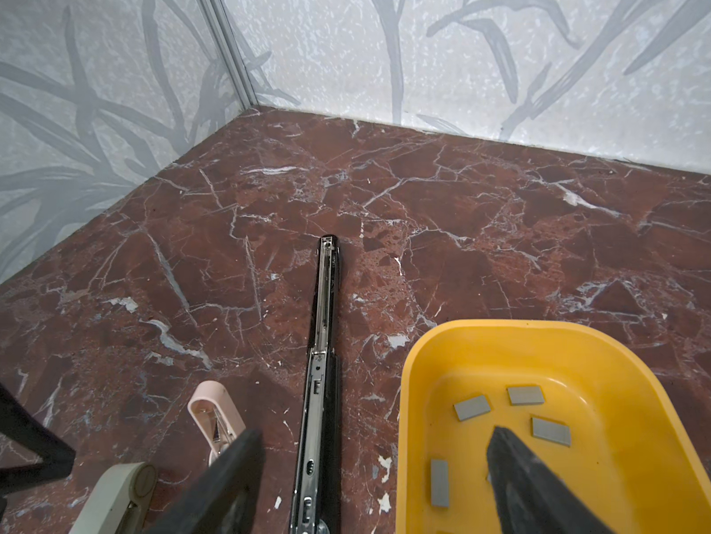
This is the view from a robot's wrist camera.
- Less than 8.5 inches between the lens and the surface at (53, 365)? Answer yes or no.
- no
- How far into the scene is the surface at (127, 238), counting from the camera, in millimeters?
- approximately 476 millimeters
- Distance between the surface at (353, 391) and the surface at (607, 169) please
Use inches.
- approximately 17.3 inches
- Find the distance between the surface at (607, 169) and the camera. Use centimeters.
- approximately 39.8 centimeters
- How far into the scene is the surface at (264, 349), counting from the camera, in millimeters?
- approximately 319 millimeters
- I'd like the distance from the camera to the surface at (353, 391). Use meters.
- approximately 0.276 meters
